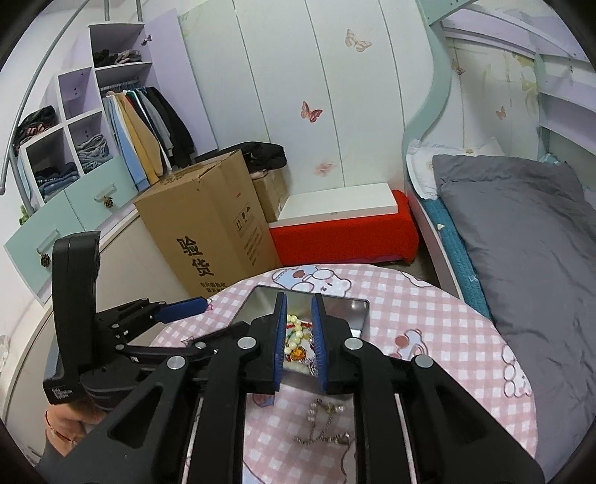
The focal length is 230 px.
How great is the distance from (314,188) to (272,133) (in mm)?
430

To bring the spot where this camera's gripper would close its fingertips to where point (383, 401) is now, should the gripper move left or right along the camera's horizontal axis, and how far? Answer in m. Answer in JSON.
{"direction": "right", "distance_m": 0.022}

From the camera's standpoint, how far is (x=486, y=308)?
1.488 ft

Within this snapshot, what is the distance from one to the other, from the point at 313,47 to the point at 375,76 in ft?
1.202

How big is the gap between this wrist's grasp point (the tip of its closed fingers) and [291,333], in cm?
17.3

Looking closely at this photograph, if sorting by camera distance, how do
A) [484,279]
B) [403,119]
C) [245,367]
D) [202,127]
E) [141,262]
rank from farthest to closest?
1. [202,127]
2. [403,119]
3. [141,262]
4. [484,279]
5. [245,367]

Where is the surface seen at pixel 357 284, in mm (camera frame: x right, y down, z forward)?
(88, 61, 322)

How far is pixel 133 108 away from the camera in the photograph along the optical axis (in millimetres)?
803

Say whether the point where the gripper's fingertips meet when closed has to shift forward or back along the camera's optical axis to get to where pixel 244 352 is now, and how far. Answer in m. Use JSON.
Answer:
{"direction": "back", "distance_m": 0.059}

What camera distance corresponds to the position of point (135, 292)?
81.9 cm

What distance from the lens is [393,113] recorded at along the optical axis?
3.420 ft

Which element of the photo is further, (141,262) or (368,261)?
(368,261)

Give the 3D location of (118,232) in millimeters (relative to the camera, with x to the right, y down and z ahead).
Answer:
(-764, -40, 766)

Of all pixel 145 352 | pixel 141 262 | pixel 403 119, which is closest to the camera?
pixel 145 352

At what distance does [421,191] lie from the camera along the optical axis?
3.287 ft

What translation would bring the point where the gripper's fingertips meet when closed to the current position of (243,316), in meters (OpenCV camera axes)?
(-0.065, 0.052, 0.131)

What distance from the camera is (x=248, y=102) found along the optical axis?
1.139 meters

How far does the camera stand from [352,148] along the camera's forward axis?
4.007 feet

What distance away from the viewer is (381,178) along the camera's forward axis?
1295 millimetres

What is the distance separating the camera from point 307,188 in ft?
4.677

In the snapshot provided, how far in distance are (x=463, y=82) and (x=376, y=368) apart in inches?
59.22

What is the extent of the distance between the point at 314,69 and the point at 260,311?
1232 mm

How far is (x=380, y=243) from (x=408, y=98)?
0.823m

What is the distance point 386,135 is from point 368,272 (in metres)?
1.100

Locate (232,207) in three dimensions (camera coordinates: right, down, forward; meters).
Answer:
(-0.248, -0.133, 0.852)

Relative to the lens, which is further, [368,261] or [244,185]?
[368,261]
